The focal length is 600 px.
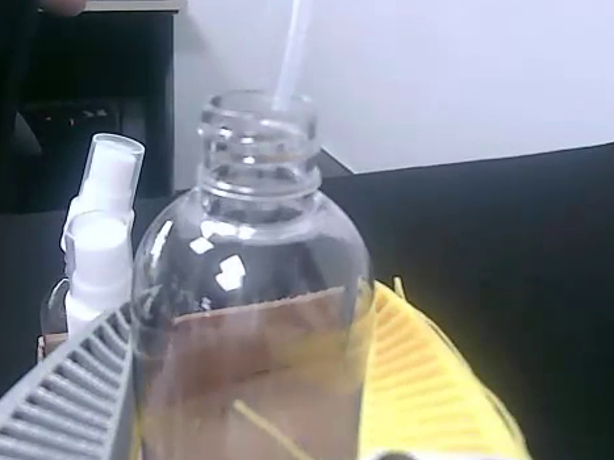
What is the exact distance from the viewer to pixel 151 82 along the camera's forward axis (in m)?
1.58

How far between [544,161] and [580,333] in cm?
30.3

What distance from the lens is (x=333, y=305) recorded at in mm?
98

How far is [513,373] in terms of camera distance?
0.36m

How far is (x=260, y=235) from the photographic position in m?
0.10

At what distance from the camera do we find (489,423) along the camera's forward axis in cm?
9.2

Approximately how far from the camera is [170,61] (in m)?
1.57

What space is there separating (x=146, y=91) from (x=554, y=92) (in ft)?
3.57

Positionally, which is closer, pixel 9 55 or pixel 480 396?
pixel 480 396

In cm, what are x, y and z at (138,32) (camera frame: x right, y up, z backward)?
(-43.5, 51.3, -149.7)

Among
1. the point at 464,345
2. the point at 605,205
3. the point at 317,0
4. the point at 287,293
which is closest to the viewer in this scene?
the point at 287,293

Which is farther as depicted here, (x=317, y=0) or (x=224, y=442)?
(x=317, y=0)

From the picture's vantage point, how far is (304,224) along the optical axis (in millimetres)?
98

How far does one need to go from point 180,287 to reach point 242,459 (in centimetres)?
2.9

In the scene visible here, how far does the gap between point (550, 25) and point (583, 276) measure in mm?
511

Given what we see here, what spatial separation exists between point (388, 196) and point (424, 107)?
59.9 centimetres

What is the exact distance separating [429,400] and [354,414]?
1.3cm

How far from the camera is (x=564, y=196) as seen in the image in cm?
58.4

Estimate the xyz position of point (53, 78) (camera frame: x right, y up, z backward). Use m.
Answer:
(-0.656, 0.392, -1.484)

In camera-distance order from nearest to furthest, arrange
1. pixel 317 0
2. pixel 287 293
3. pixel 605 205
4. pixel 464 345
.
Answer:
pixel 287 293 → pixel 464 345 → pixel 605 205 → pixel 317 0

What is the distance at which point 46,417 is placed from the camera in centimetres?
8.7

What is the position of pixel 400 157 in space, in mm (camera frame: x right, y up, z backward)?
(182, 143, -1186)

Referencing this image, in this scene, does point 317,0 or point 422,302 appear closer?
point 422,302
